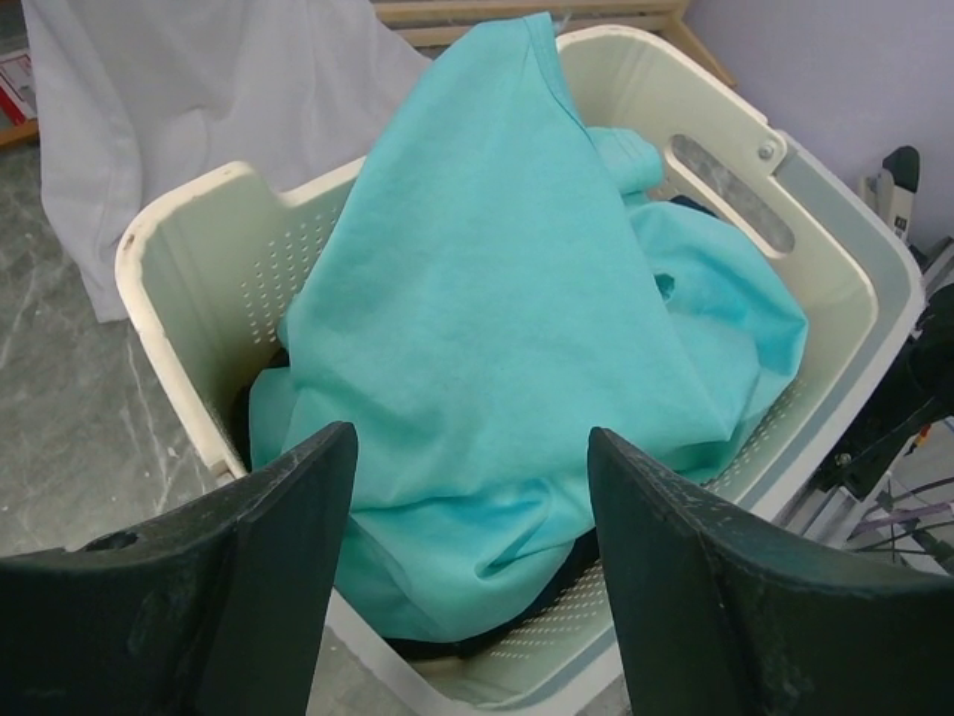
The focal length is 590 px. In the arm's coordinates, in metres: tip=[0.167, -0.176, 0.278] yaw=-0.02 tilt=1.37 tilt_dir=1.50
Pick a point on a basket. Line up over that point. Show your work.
Basket: at (219, 252)
Where the gripper would land: (403, 553)
Offset right in the picture ≈ -0.106 m
Offset up in the picture ≈ 0.128 m
Picture right, in the arm's axes = (cos(yaw), sin(yaw)) = (cos(-0.02), sin(-0.02)) = (1.000, -0.020)
Picture up, in the arm's axes = (-sin(yaw), cos(yaw)) = (0.020, 1.000)
Move = offset right × picture right + offset up × picture up = -0.106 × (1.000, -0.020) + 0.128 × (0.020, 1.000) = (-0.103, 0.130) m
Target = tip + move = (0.167, -0.176) + (-0.103, 0.130) = (0.064, -0.046) m
Distance to move = √((-0.103)² + 0.130²) = 0.166 m
Lined up before moving (within 0.02 m)? 0.166 ≥ 0.02, so no
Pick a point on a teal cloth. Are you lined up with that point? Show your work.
Teal cloth: at (501, 302)
Where the gripper would land: (403, 553)
Offset right in the picture ≈ 0.036 m
Offset up in the picture ≈ 0.117 m
Picture right, in the arm's axes = (cos(yaw), sin(yaw)) = (cos(-0.02), sin(-0.02)) = (1.000, -0.020)
Picture up, in the arm's axes = (-sin(yaw), cos(yaw)) = (0.020, 1.000)
Move = offset right × picture right + offset up × picture up = 0.036 × (1.000, -0.020) + 0.117 × (0.020, 1.000) = (0.038, 0.116) m
Target = tip + move = (0.167, -0.176) + (0.038, 0.116) = (0.205, -0.060) m
Distance to move = √(0.038² + 0.116²) = 0.122 m
Lined up (within 0.02 m)? 0.122 ≥ 0.02, so no
